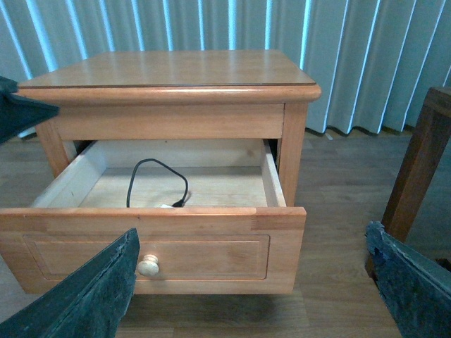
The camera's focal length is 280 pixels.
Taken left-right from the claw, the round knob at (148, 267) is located ten centimetres left.
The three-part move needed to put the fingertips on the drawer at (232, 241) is zero centimetres left, sixteen centimetres down and seventeen centimetres forward.
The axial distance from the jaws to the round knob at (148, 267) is fifteen centimetres.
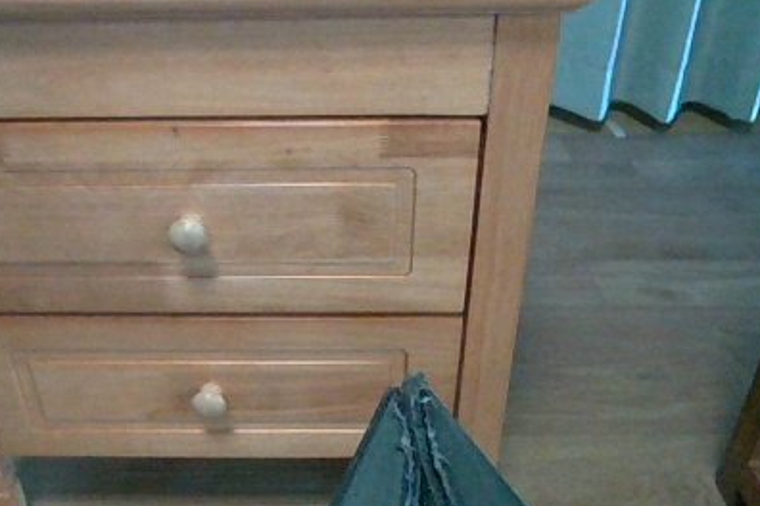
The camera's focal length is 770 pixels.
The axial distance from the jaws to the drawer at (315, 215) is thirty-six centimetres.
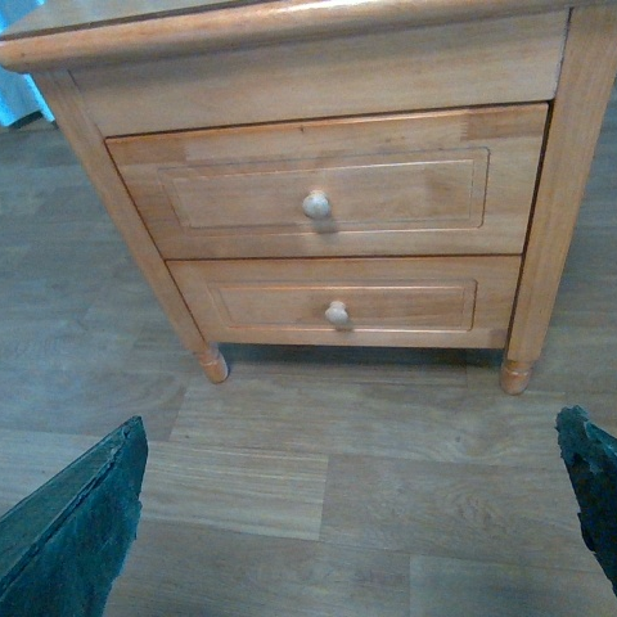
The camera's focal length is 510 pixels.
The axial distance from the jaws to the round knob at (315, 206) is thirty-six centimetres.
